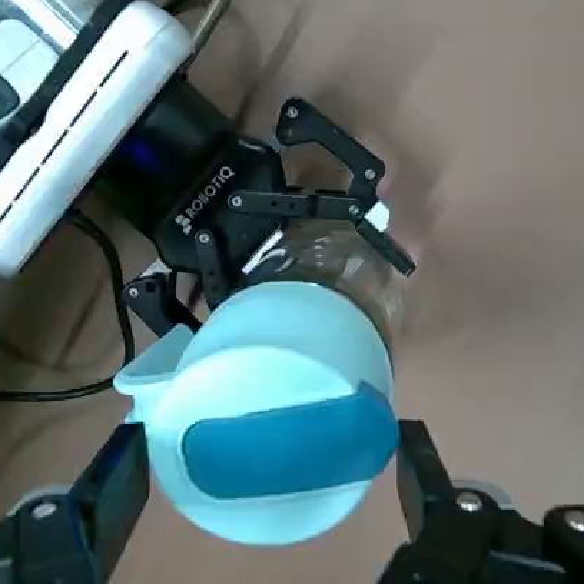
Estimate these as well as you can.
Is the gap between the fingertips and the light-blue lid at (274, 377) smaller than 60 mm? Write 1 for yes and 0 for no.
1

